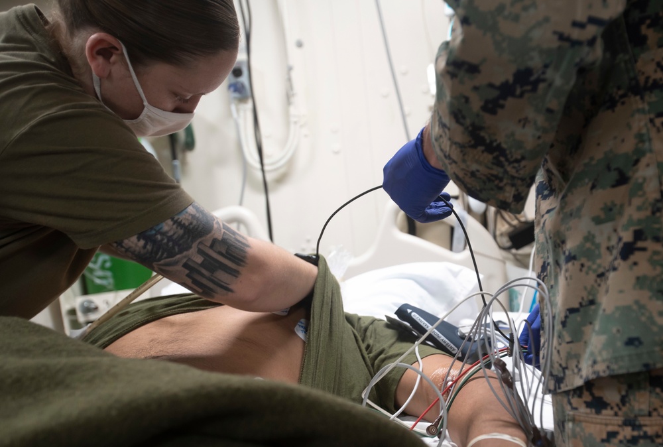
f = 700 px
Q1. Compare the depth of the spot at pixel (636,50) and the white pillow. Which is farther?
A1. The white pillow.

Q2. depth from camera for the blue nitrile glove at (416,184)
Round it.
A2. About 101 cm.

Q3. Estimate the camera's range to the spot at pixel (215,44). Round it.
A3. About 102 cm.

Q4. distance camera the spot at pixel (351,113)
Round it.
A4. About 204 cm.

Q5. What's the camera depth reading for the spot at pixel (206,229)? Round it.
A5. About 103 cm.

